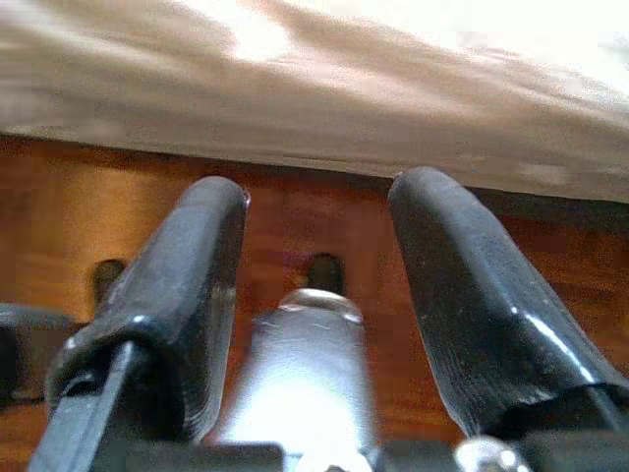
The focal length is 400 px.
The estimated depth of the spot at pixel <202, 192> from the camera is 0.08 m.
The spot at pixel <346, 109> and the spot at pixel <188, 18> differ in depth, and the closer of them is the spot at pixel <188, 18>.
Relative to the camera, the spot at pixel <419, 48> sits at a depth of 0.25 m.
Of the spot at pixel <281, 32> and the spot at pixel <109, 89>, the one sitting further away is the spot at pixel <109, 89>.
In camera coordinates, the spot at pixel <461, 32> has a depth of 0.25 m.
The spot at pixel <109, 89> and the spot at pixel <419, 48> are 0.24 m apart.
